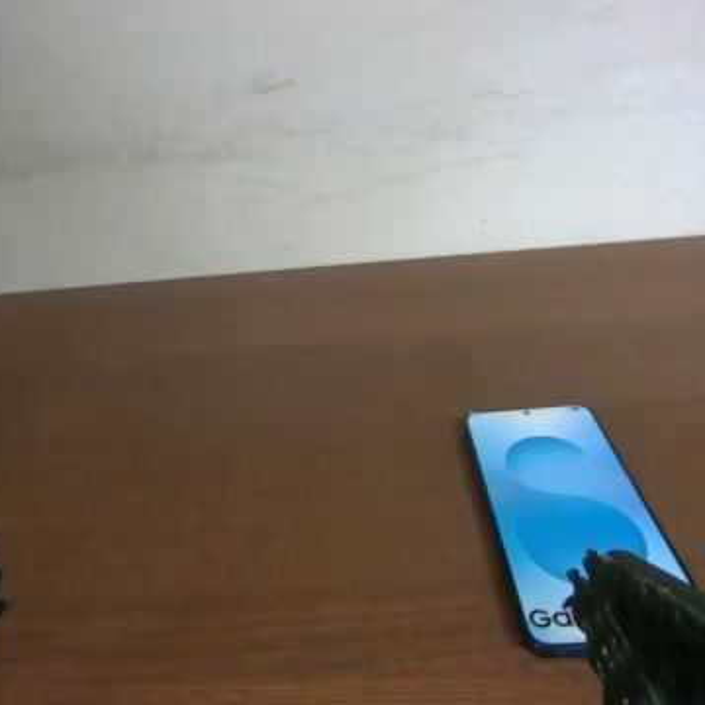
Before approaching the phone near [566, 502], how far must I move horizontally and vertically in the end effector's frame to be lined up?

Right 13.4 centimetres; down 13.6 centimetres

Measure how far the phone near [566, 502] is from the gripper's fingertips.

Approximately 26.5 centimetres

